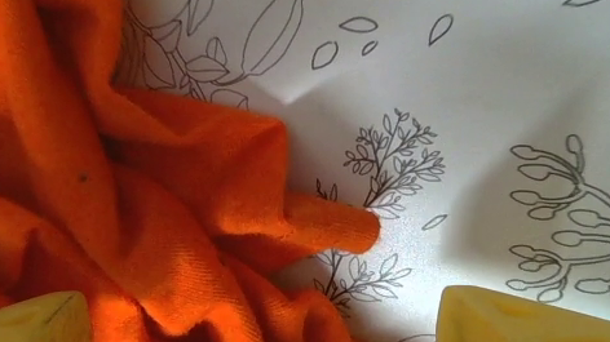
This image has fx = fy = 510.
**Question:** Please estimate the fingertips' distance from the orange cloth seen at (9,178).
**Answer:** 58 mm.

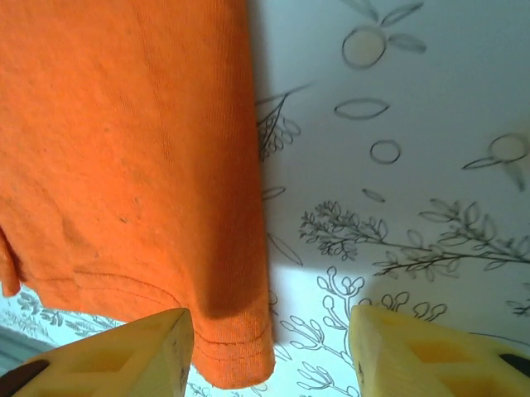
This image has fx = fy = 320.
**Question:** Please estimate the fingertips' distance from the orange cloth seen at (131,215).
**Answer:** 62 mm.

